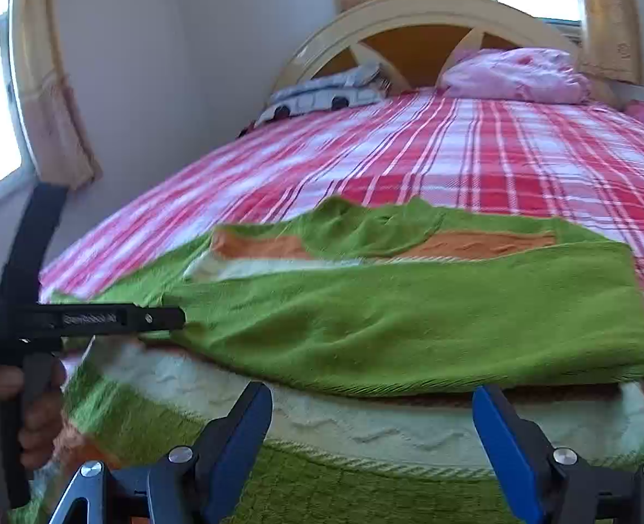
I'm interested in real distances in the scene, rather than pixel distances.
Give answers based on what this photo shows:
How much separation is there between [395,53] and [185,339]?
165.8 cm

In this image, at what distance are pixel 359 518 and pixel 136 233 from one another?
0.606 meters

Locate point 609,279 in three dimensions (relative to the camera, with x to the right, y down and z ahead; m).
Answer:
(0.182, 0.007, 0.158)

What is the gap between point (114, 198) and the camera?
1.496 meters

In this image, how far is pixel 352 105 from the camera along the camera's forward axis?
131.7cm

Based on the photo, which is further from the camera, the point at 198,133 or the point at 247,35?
the point at 198,133

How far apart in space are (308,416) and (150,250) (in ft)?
1.314

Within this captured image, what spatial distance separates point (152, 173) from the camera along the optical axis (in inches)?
67.91

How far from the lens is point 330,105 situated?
1350 mm

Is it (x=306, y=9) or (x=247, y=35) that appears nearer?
(x=306, y=9)

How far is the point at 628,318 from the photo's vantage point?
0.396 feet

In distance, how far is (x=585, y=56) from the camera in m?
0.955

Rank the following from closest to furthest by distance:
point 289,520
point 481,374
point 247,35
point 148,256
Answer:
point 289,520
point 481,374
point 148,256
point 247,35

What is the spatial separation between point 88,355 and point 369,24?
68.20 inches

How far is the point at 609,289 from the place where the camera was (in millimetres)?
151

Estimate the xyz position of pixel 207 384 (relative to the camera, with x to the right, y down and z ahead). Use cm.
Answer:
(-7.2, 7.2, 18.7)

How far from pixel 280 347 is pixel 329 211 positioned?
185mm

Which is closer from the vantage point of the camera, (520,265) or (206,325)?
(520,265)

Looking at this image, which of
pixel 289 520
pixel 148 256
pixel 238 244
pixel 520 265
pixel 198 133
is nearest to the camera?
pixel 289 520

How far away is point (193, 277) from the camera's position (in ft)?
1.025

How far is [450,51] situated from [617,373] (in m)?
1.649

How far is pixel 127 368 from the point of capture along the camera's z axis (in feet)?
0.735

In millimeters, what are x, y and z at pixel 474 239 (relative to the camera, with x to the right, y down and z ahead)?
(121, -20, 250)
